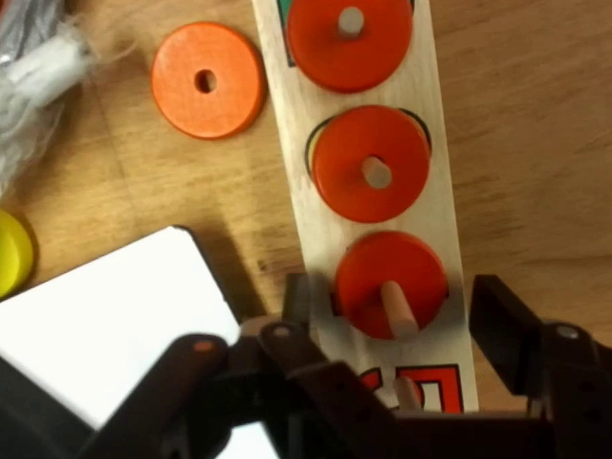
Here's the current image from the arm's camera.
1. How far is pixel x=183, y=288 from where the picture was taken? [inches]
6.3 in, roughly.
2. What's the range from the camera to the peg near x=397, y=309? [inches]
I'd estimate 5.6 in.
